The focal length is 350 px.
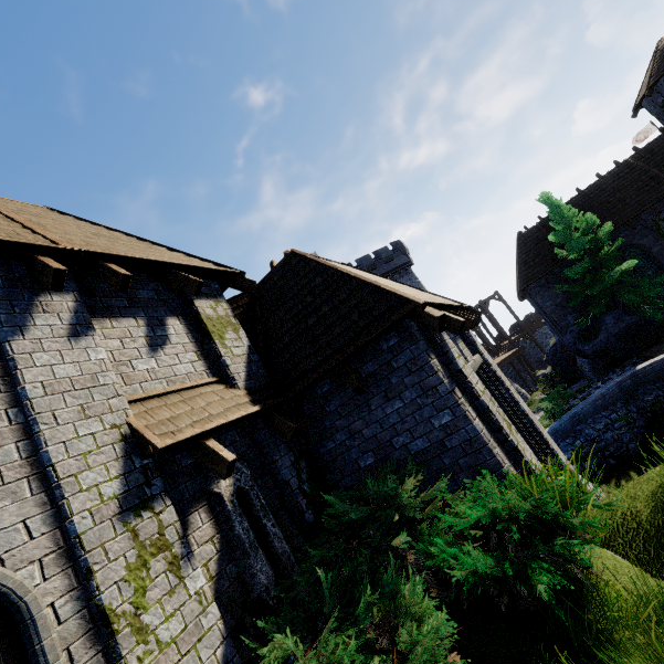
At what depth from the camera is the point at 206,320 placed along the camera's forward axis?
6.55m

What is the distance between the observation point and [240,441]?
19.0 feet

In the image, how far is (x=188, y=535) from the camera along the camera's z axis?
4354mm

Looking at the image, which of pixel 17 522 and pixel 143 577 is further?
pixel 143 577

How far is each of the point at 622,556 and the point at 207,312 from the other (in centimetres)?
748

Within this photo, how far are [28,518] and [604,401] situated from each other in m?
17.3

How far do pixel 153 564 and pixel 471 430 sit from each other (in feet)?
14.8

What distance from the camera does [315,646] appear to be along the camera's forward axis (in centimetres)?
363

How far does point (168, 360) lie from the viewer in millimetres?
5635

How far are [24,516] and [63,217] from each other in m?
6.20

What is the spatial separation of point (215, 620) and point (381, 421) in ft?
11.5

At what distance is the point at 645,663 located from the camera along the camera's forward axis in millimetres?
3020

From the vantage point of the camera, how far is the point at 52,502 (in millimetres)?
3462

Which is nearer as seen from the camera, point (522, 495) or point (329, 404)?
point (522, 495)

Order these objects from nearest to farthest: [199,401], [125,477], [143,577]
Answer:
[143,577]
[125,477]
[199,401]

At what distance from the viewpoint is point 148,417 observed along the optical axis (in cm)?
460

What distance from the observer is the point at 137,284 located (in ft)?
19.9

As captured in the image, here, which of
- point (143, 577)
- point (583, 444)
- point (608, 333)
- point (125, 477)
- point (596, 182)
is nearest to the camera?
point (143, 577)

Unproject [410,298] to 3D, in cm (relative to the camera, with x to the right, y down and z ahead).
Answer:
(118, -50, 532)

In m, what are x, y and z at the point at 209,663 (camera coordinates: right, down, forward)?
(-1.23, 3.32, 3.60)

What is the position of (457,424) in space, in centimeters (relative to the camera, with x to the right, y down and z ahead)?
(198, 146, 564)

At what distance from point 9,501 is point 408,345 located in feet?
17.0

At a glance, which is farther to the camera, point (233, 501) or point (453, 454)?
point (453, 454)
